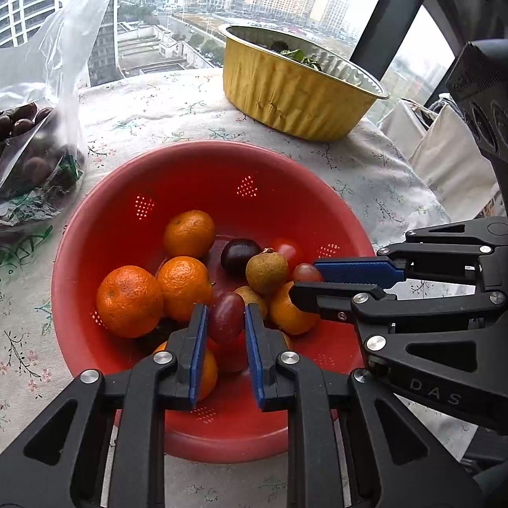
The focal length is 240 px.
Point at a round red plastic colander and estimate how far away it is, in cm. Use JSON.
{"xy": [162, 184], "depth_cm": 16.0}
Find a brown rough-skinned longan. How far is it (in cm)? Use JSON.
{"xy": [267, 272], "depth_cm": 14.4}
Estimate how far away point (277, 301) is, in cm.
15.2
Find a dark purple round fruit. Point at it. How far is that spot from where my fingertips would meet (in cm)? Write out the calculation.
Where the fingertips would meet: at (224, 313), depth ≈ 13.1 cm
Dark purple round fruit: at (240, 256), depth ≈ 16.3 cm
Ahead = object depth - fingertip depth = 16.3 - 13.1 = 3.2 cm
Right of the fingertips ≈ 1.1 cm
Down from the fingertips ≈ -3.1 cm
Distance = √(ahead² + right² + down²) = √(3.2² + 1.1² + (-3.1)²) = 4.6 cm
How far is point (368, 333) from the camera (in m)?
0.08
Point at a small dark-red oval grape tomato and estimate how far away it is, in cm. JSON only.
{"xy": [226, 321], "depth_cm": 11.6}
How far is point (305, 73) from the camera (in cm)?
18.1
